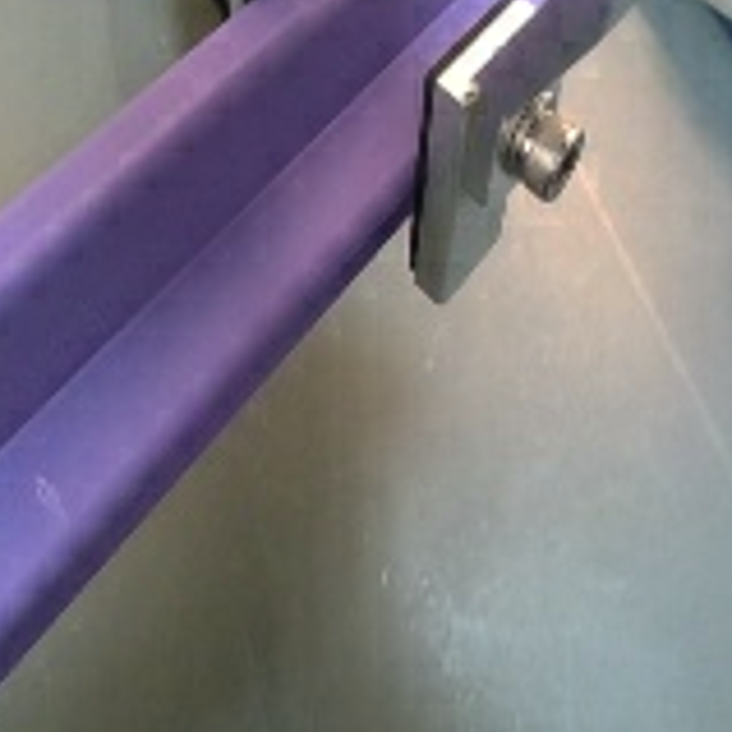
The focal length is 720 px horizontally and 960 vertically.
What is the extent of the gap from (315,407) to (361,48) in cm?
8.9

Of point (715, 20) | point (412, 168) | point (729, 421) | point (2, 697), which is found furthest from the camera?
point (715, 20)

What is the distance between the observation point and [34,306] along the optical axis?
0.109 metres

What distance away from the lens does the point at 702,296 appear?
9.49 inches

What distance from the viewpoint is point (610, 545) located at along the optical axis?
7.88 inches

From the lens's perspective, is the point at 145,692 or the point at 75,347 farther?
the point at 145,692

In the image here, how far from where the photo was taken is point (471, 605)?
189 mm

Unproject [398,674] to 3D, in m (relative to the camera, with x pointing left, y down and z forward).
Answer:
(-0.008, 0.056, 0.180)

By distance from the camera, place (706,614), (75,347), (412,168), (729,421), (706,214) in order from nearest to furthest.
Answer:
1. (75,347)
2. (412,168)
3. (706,614)
4. (729,421)
5. (706,214)

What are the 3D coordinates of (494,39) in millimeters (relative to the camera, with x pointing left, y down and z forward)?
(-21, -40, 115)

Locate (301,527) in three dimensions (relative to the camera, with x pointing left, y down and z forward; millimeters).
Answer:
(17, 32, 193)

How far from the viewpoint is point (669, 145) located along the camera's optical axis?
0.890ft

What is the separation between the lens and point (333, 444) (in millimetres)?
205

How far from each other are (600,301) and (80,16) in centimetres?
21.2

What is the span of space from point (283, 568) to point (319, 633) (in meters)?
0.016

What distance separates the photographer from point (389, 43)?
0.148m

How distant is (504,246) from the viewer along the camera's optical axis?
0.795 feet

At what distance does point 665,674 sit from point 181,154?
151 millimetres

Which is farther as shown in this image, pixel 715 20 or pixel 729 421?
pixel 715 20

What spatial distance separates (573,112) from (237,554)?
179 millimetres

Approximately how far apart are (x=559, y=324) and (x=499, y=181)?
108mm

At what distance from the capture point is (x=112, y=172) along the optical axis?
0.376ft

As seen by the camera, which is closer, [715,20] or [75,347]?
[75,347]
